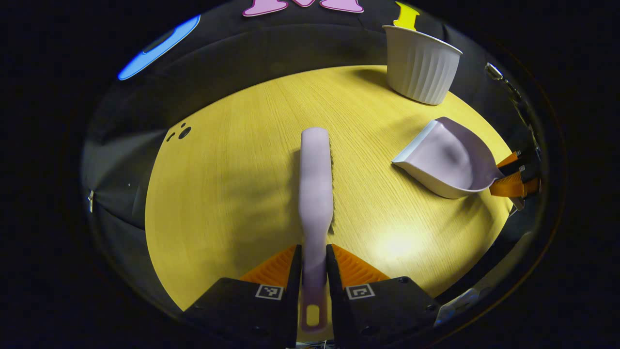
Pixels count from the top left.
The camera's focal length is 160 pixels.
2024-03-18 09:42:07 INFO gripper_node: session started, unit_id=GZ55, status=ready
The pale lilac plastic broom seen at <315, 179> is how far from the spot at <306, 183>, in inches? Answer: about 0.3 inches
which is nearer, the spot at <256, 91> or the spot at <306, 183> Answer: the spot at <306, 183>
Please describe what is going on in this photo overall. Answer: A gripper holds a pale lilac brush upright over a light wooden table. A matching dustpan is held by another orange-fingered gripper at the right, and a pale ribbed pot stands near the far edge of the table. Dark material surrounds the table, with some colourful letter shapes at the top and a few small dark bits on the left of the tabletop.
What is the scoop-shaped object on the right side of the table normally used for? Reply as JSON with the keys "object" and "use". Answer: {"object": "dustpan", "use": "collecting swept-up dirt and debris"}
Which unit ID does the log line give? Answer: The unit ID in the log line is GZ55.
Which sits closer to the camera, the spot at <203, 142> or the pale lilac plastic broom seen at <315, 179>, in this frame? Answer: the pale lilac plastic broom seen at <315, 179>
